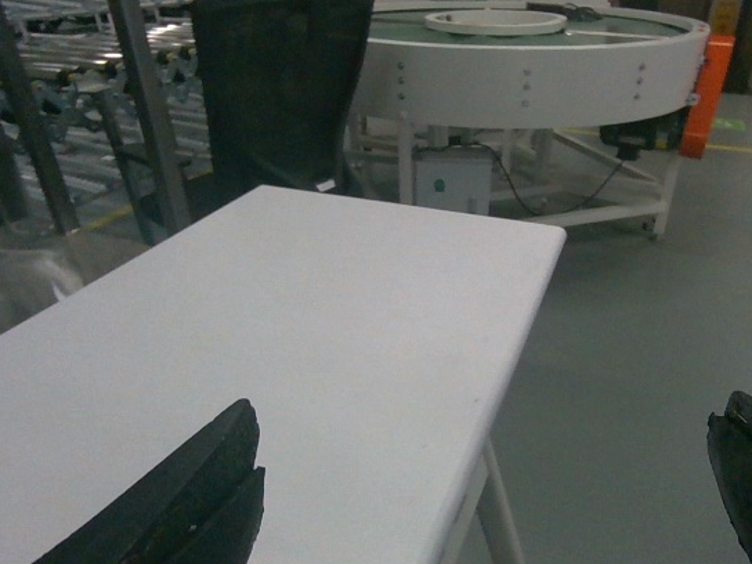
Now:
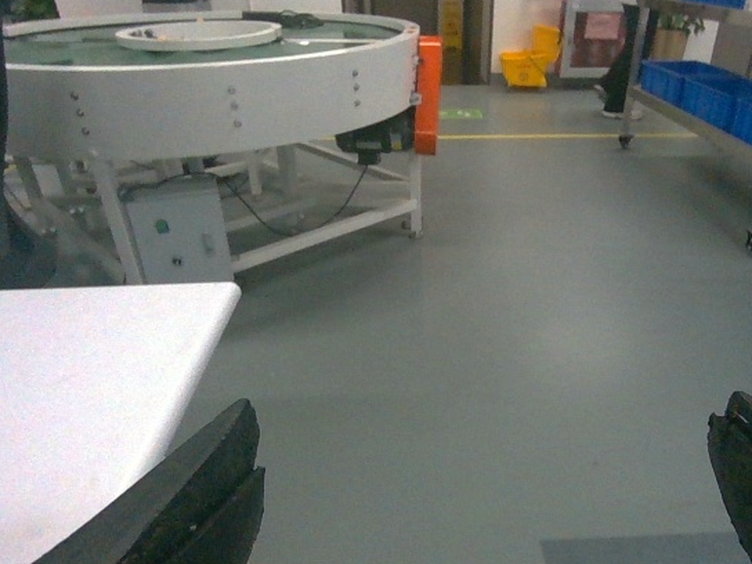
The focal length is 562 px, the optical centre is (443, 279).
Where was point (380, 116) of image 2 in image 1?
[654, 113]
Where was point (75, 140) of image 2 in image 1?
[391, 102]
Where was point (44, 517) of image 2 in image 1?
[456, 358]
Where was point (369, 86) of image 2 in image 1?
[651, 81]
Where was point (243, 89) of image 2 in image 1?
[538, 72]
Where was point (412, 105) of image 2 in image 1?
[688, 105]
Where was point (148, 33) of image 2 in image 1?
[448, 18]
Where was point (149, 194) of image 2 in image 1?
[435, 156]
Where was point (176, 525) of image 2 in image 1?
on the gripper
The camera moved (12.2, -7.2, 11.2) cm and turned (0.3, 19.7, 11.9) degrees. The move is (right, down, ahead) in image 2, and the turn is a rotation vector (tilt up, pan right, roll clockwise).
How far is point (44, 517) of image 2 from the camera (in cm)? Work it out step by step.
In image 1: (456, 358)
Lens distortion: small
Without the rotation = (456, 358) rotated by (-0.3, -19.7, -11.9) degrees = (275, 381)
Shift in x = 275 - 44 = 231 px
Pixels from centre = 275 - 443 = -168 px
Depth = (focal length · move right - pixels from centre · move ahead) / shift = (562 · 12.2 - (-168) · 11.2) / 231 = (6856.4 - (-1881.6)) / 231 = 8738 / 231 = 37.8 cm
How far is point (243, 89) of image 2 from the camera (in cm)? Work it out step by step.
In image 1: (538, 72)
Lens distortion: small
Without the rotation = (538, 72) rotated by (-0.3, -19.7, -11.9) degrees = (299, 77)
Shift in x = 299 - 243 = 56 px
Pixels from centre = 299 - 443 = -144 px
Depth = (focal length · move right - pixels from centre · move ahead) / shift = (562 · 12.2 - (-144) · 11.2) / 56 = (6856.4 - (-1612.8)) / 56 = 8469.2 / 56 = 151.2 cm
